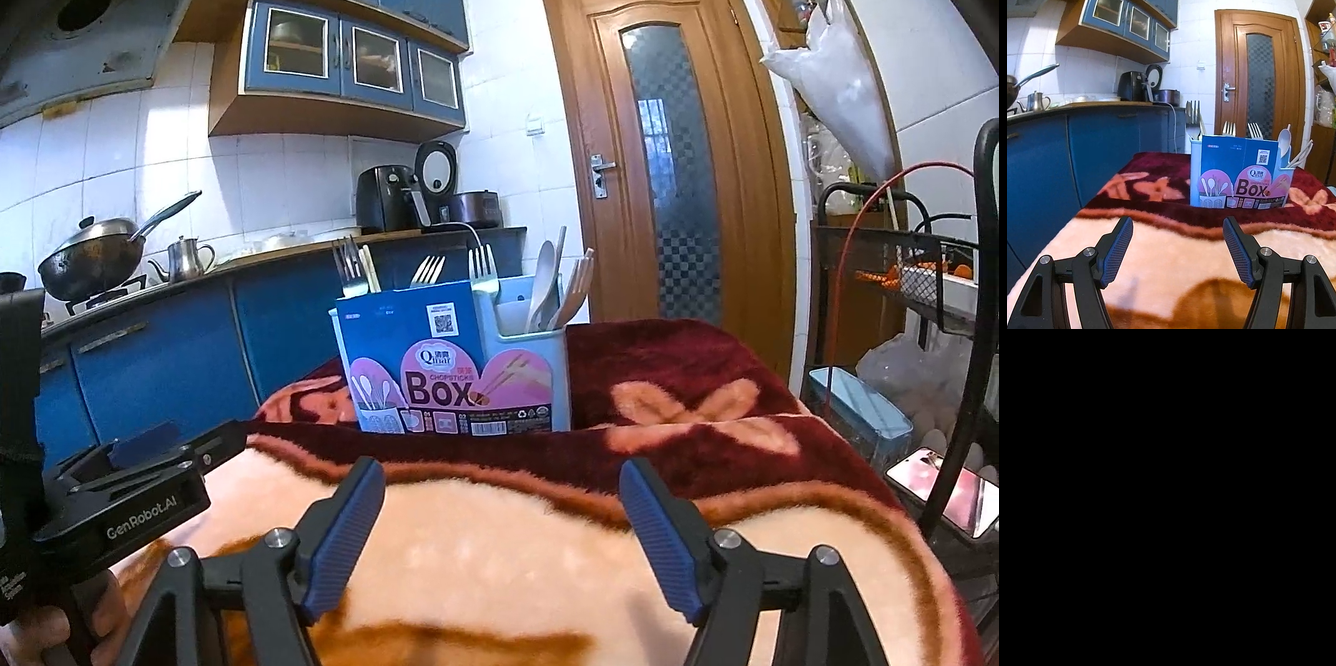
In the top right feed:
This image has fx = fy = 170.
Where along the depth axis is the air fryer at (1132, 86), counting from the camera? 1.113 m
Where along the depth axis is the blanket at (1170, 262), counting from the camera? 0.156 m
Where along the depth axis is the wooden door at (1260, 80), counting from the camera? 1.205 m
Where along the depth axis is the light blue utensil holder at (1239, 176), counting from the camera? 0.235 m
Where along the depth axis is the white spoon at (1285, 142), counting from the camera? 0.265 m
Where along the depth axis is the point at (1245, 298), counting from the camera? 0.103 m
